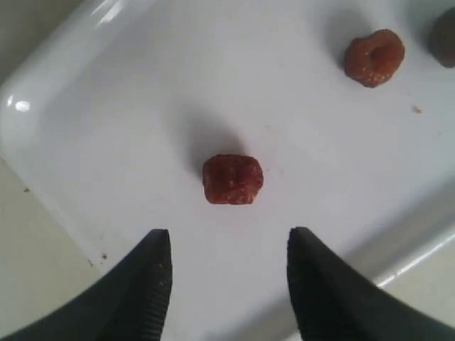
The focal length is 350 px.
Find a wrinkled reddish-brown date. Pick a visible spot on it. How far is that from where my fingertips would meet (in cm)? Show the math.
Where the fingertips would meet: pixel (230, 255), depth ≈ 12.0 cm
Wrinkled reddish-brown date: pixel (232, 177), depth ≈ 15.6 cm
Ahead = object depth − fingertip depth = 15.6 − 12.0 = 3.6 cm
Right of the fingertips ≈ 0.1 cm
Down from the fingertips ≈ -2.4 cm
Straight-line distance = √(ahead² + right² + down²) = √(3.6² + 0.1² + (-2.4)²) = 4.3 cm
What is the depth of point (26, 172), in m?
0.189
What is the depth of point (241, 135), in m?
0.178
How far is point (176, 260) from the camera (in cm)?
19.1
